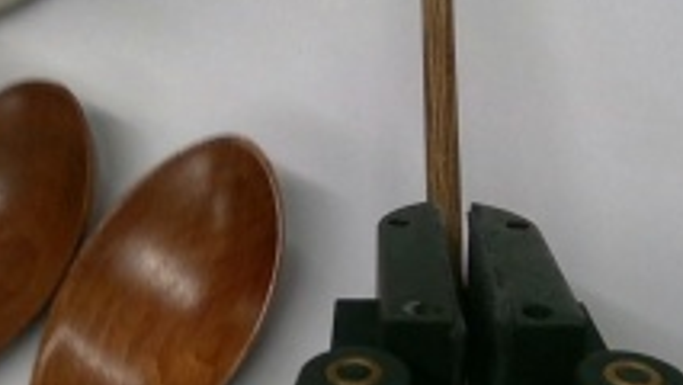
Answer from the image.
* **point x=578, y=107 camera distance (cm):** 16
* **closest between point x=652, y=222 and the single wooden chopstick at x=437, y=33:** single wooden chopstick at x=437, y=33
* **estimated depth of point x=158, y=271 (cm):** 14
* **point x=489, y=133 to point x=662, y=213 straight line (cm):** 4
